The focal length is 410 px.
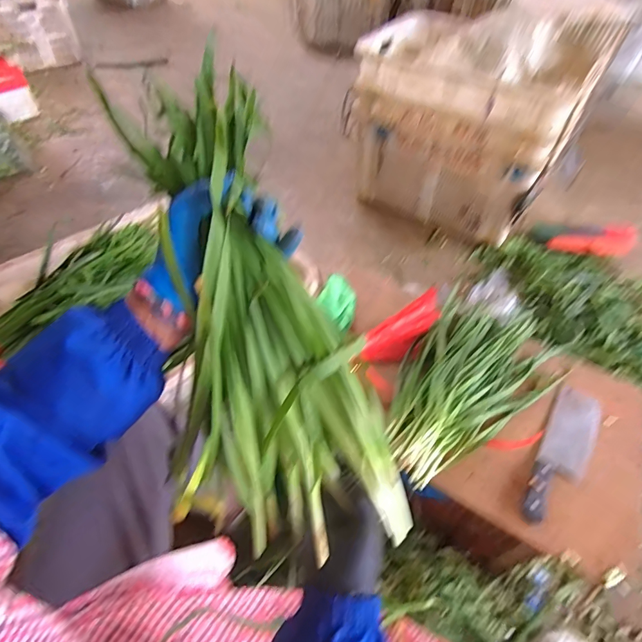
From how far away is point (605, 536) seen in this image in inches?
22.29

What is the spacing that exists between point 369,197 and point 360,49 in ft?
1.574

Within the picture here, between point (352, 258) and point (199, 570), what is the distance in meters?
1.046

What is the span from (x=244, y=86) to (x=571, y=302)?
1081 mm

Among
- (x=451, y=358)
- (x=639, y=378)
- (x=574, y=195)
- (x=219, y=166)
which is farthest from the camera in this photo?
(x=574, y=195)

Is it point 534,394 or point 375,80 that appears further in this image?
point 375,80

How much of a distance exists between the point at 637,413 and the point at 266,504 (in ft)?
2.212

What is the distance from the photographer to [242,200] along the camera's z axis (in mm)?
331

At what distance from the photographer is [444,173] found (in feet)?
4.418

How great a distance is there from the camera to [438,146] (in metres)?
1.295

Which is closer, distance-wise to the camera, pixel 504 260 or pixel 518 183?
pixel 518 183

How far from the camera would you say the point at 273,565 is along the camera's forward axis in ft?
2.211

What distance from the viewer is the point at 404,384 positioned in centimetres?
70.4

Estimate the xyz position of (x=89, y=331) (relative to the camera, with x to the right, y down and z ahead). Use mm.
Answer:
(-174, 8, 309)

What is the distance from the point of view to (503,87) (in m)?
1.088

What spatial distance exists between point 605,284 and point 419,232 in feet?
1.988

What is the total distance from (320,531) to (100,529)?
0.325 metres

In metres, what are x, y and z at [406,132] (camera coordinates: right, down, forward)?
(0.275, -0.605, 1.315)

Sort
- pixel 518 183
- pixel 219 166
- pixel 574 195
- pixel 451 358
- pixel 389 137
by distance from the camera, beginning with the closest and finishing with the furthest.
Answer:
pixel 219 166 < pixel 451 358 < pixel 518 183 < pixel 389 137 < pixel 574 195

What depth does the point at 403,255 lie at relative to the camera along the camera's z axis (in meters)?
1.439

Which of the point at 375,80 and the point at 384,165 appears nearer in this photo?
the point at 375,80

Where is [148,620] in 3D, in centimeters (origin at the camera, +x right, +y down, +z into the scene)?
(-18.2, 31.6, 43.3)

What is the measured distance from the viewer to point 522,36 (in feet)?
4.168
